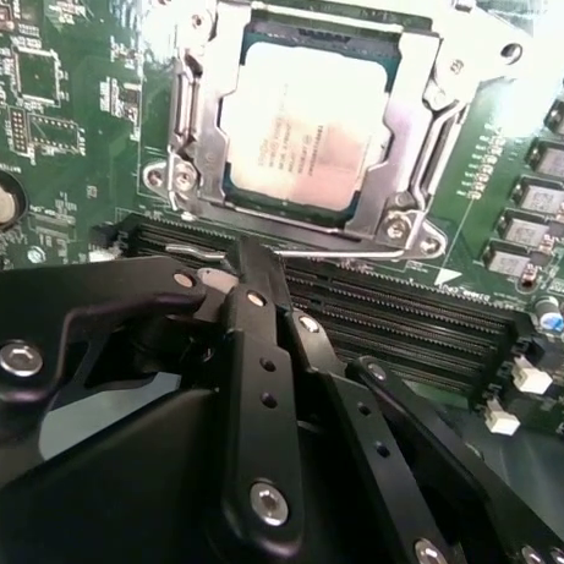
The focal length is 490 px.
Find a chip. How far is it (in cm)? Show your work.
Location: (306, 133)
Edges: (223, 110), (386, 142)
Apparent span = √((386 - 223)² + (142 - 110)²) = 166 px
True span ≈ 4.9 cm
Depth = focal length · true span / apparent span = 490 · 4.9 / 166 = 14.5 cm
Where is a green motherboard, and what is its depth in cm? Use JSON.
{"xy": [53, 98], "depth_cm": 16.8}
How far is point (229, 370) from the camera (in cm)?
9.0
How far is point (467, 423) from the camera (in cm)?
18.1
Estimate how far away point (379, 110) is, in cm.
13.3
